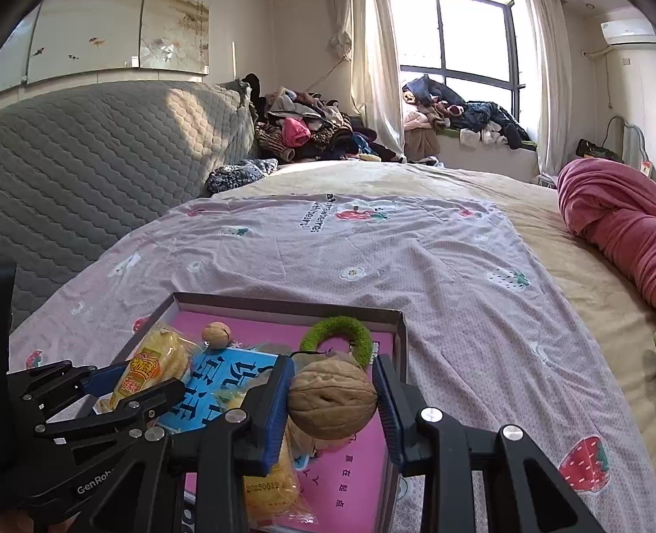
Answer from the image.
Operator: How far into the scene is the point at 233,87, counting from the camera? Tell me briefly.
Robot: Around 54.8 in.
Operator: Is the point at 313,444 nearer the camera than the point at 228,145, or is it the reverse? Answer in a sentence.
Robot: The point at 313,444 is nearer.
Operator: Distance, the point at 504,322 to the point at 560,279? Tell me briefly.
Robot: 8.6 in
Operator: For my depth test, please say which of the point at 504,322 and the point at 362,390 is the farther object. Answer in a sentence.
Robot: The point at 504,322 is the farther one.
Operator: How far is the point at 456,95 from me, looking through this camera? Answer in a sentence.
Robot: The point at 456,95 sits about 89.2 in away.
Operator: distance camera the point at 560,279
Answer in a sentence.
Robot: The depth is 14.1 in.
